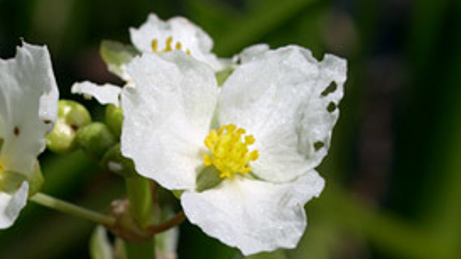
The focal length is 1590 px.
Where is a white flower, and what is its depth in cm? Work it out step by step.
Location: (235, 139)
Edges: (122, 105), (319, 161)
Size in pixels = √((319 − 122)² + (161 − 105)²) = 205 px
Real size ≈ 1.9 cm
Distance = focal length × real size / size in pixels = 1590 × 1.9 / 205 = 14.7 cm
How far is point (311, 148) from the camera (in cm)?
14.8
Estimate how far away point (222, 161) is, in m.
0.148
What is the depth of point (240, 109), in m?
0.151
